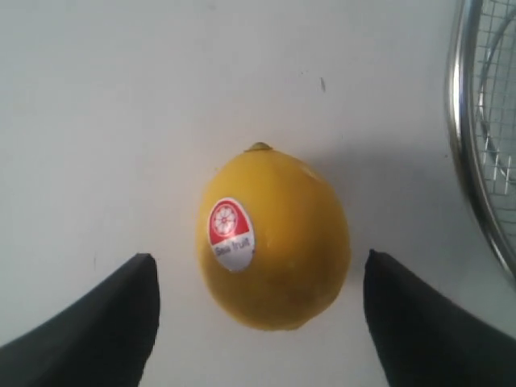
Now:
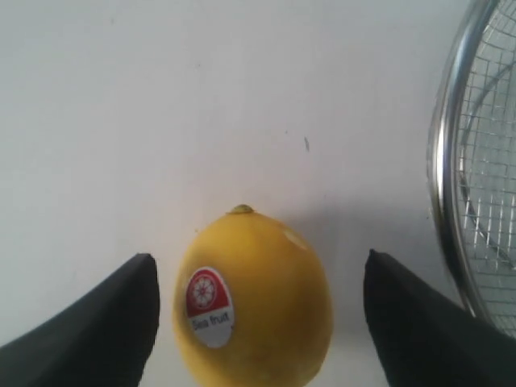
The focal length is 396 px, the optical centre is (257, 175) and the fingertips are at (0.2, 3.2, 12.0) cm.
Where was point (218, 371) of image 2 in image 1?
[241, 292]
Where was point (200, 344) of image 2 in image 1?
[223, 270]
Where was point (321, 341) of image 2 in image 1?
[339, 267]
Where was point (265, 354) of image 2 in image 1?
[285, 278]
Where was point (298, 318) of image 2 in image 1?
[316, 245]
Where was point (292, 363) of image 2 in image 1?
[310, 286]
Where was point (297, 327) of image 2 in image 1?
[315, 253]
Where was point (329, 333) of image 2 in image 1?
[347, 259]
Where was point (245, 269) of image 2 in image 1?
[264, 199]
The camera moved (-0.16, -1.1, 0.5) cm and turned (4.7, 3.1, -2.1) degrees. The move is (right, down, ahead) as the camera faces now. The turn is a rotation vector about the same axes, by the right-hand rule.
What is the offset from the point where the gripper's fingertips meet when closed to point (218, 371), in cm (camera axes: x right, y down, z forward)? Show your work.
Same point in image 1: (241, 292)
Lens distortion: small
Without the rotation = (241, 292) rotated by (-4.7, -3.1, 2.1) degrees = (214, 328)
Parallax in y = 328 − 371 = -43 px
Pixels from centre = 328 − 175 = 153 px
Depth = (focal length × move down − pixels from centre × move ahead) / parallax = (396 × (-1.1) − 153 × 0.5) / (-43) = (-435.6 − 76.5) / (-43) = -512.1 / (-43) = 11.9 cm
Right of the camera = (x − centre x) × depth / focal length = (218 − 257) × 11.9 / 396 = -1.2 cm
Down from the camera = (y − centre y) × depth / focal length = (371 − 175) × 11.9 / 396 = 5.9 cm
From the fingertips = (right, down, depth) − fingertips = (-1.2, 5.9, 11.9) − (0.2, 3.2, 12.0) = (-1.4, 2.7, -0.1) cm
Would the fingertips close on that exact spot? no
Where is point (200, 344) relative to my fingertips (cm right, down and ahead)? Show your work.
Same point in image 1: (223, 270)
Lens distortion: small
Without the rotation = (223, 270) rotated by (-4.7, -3.1, 2.1) degrees = (196, 304)
Parallax in y = 304 − 344 = -40 px
Pixels from centre = 304 − 175 = 129 px
Depth = (focal length × move down − pixels from centre × move ahead) / parallax = (396 × (-1.1) − 129 × 0.5) / (-40) = (-435.6 − 64.5) / (-40) = -500.1 / (-40) = 12.5 cm
Right of the camera = (x − centre x) × depth / focal length = (200 − 257) × 12.5 / 396 = -1.8 cm
Down from the camera = (y − centre y) × depth / focal length = (344 − 175) × 12.5 / 396 = 5.3 cm
From the fingertips = (right, down, depth) − fingertips = (-1.8, 5.3, 12.5) − (0.2, 3.2, 12.0) = (-2.0, 2.1, 0.5) cm
Would the fingertips close on that exact spot? no
